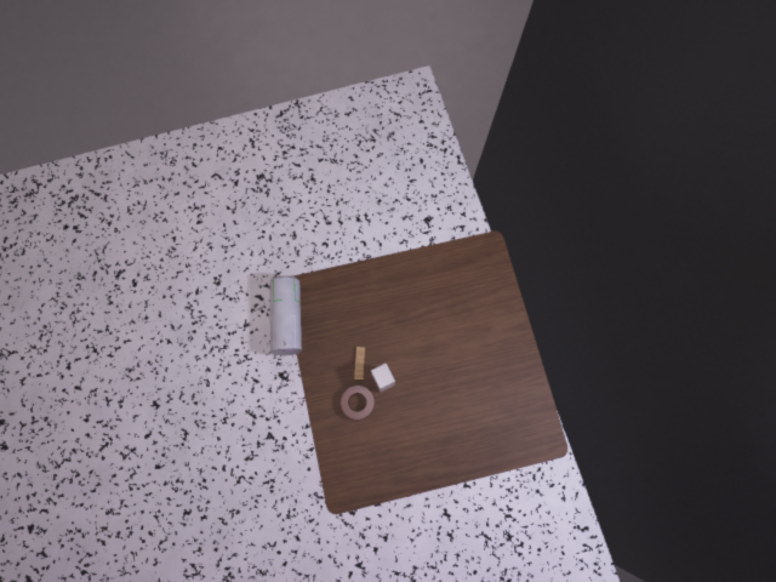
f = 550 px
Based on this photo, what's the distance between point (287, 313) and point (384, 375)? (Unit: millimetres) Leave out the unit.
200
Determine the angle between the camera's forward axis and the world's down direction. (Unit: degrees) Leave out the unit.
15
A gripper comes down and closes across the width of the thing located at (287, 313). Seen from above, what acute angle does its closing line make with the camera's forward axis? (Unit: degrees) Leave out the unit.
86
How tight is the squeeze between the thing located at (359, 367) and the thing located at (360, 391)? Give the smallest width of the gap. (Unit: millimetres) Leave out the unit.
12
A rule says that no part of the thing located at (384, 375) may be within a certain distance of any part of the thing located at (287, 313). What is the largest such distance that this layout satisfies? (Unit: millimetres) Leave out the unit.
128
